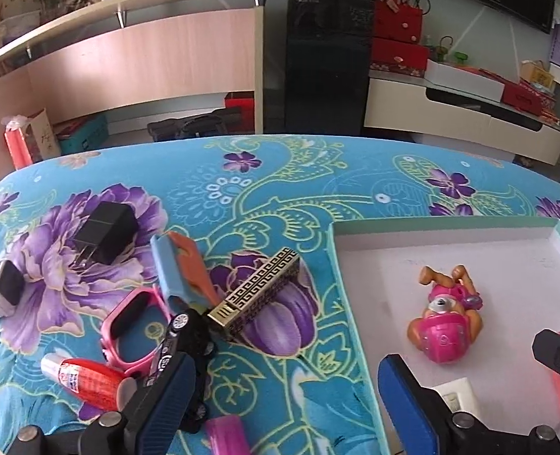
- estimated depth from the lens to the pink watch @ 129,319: 186 mm
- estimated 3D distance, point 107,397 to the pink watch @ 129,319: 63 mm
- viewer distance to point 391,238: 243 mm
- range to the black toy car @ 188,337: 157 mm
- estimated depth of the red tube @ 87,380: 135 mm
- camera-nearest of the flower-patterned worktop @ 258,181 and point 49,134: The flower-patterned worktop @ 258,181
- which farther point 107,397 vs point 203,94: Point 203,94
